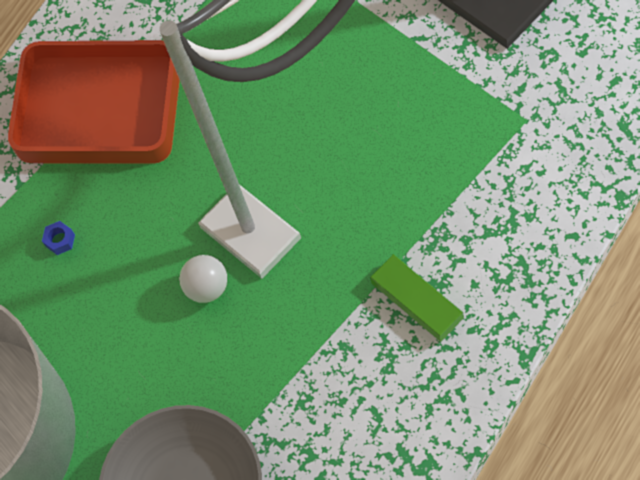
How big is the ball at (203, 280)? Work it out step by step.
Physical span ≈ 4.2 cm
Opposite edges: (203, 255), (203, 302)
Span in the image = 302 - 255 = 47 px
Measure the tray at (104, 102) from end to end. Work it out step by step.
Physical span ≈ 15.8 cm
Opposite edges: (13, 102), (176, 102)
Span in the image = 176 - 13 = 163 px
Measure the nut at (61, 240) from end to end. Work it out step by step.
Physical span ≈ 3.1 cm
Opposite edges: (45, 228), (71, 247)
Span in the image = √((71 - 45)² + (247 - 228)²) = 32 px
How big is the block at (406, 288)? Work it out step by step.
Physical span ≈ 8.6 cm
Opposite edges: (381, 267), (453, 328)
Span in the image = √((453 - 381)² + (328 - 267)²) = 94 px
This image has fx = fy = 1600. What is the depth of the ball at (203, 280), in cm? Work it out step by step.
Distance = focal length · physical span / span in the image = 1600 · 4.2 / 47 = 143.0 cm
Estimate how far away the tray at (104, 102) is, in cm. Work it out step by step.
Distance = focal length · physical span / span in the image = 1600 · 15.8 / 163 = 155.1 cm
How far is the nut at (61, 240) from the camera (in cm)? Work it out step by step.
Distance = focal length · physical span / span in the image = 1600 · 3.1 / 32 = 155.0 cm
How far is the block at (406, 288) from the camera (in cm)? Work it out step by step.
Distance = focal length · physical span / span in the image = 1600 · 8.6 / 94 = 146.4 cm
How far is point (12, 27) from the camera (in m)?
2.36
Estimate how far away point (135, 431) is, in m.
1.39
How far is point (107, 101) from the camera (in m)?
1.56
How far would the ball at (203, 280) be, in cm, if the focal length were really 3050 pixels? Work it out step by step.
Distance = focal length · physical span / span in the image = 3050 · 4.2 / 47 = 272.6 cm
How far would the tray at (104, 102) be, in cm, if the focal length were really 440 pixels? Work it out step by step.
Distance = focal length · physical span / span in the image = 440 · 15.8 / 163 = 42.7 cm
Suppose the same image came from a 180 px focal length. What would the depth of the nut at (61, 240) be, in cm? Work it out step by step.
Distance = focal length · physical span / span in the image = 180 · 3.1 / 32 = 17.4 cm
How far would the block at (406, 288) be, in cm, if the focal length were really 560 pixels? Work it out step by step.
Distance = focal length · physical span / span in the image = 560 · 8.6 / 94 = 51.2 cm
